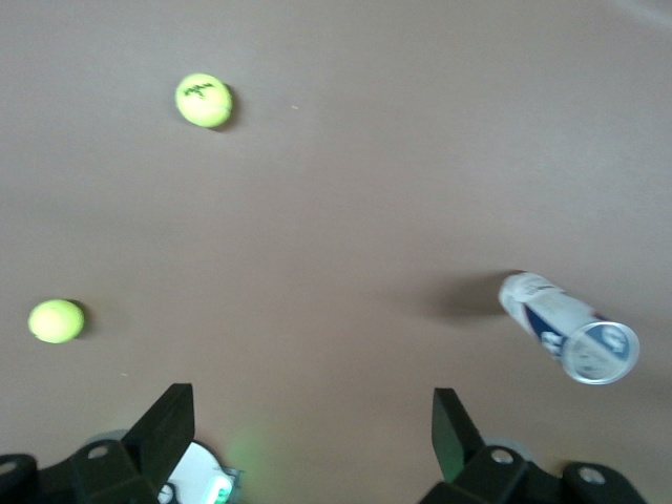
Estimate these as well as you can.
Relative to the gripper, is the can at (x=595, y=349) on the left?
No.

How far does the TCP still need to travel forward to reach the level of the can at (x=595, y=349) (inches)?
10.6 in from the fingertips.

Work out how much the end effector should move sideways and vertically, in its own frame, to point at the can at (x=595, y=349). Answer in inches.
It's 11.4 in right and 2.5 in down.

